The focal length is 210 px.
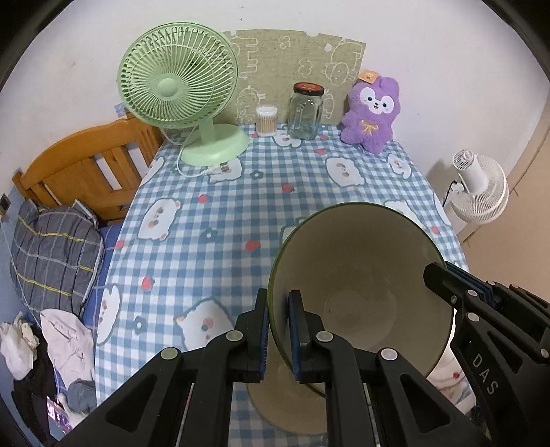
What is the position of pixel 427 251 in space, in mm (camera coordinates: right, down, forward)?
(106, 8, 122)

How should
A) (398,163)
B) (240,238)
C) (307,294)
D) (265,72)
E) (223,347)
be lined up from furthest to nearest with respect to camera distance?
1. (398,163)
2. (265,72)
3. (240,238)
4. (307,294)
5. (223,347)

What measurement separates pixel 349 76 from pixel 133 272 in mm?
660

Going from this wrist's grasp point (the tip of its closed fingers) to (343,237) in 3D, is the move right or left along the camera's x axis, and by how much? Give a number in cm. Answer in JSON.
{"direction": "right", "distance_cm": 4.6}

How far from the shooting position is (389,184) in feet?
1.39

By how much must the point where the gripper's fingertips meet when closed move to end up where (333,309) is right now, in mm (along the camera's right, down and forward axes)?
(43, 18, 21)

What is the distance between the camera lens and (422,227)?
14.31 inches

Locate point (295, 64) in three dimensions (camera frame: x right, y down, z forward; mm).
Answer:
(45, -435, 386)

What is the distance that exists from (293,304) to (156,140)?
621 millimetres

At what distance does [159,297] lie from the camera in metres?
0.28

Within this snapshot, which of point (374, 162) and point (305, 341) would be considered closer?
point (305, 341)

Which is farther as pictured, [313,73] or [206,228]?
[313,73]

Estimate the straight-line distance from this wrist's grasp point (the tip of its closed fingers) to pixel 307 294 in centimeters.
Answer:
2.3

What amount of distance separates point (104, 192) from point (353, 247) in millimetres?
914

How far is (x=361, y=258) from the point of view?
14.9 cm

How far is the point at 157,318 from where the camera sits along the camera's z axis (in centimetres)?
26.0

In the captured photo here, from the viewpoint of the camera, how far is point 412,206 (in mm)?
395

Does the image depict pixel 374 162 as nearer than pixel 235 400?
No

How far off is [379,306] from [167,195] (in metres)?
0.41

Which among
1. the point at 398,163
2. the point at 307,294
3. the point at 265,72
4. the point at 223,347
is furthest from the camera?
the point at 398,163

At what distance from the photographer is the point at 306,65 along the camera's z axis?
388mm

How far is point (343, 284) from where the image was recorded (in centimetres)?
15.4

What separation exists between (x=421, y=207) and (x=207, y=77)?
49.0cm

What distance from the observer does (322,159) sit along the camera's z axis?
1.492 feet

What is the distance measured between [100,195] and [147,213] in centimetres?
56.6

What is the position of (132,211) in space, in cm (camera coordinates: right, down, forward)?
(-29.8, -6.0, 35.9)

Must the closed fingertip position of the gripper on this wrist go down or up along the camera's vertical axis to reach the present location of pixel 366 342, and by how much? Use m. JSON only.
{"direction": "down", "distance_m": 0.045}
